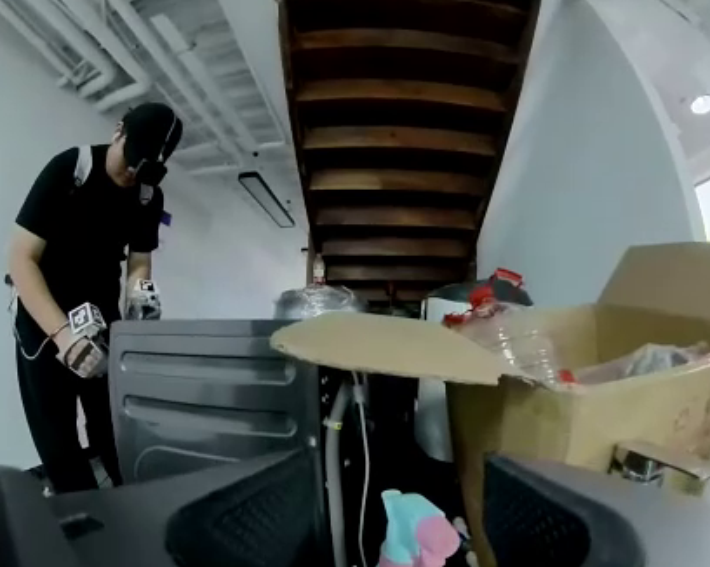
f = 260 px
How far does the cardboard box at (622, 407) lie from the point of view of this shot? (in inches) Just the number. 5.9
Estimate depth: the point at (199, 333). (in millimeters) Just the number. 459
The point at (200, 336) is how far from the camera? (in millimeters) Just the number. 458
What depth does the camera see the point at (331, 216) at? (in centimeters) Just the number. 185.3
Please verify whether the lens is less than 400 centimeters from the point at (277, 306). yes
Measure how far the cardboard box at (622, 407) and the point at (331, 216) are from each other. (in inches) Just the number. 72.6
